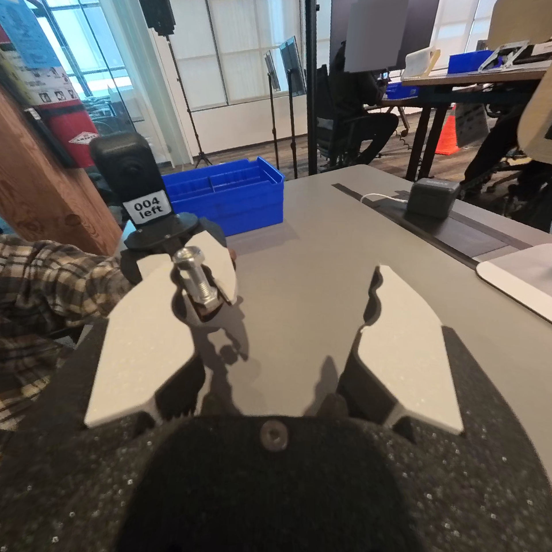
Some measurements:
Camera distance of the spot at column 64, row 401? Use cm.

About 5.8 centimetres.

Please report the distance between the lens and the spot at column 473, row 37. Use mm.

About 4843 millimetres.

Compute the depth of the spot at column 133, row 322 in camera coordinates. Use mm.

About 81 millimetres.

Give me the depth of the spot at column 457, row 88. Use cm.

About 173.5 centimetres.

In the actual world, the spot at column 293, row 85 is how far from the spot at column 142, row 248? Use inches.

About 81.5 inches.

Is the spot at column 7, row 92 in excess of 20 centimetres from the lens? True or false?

True.

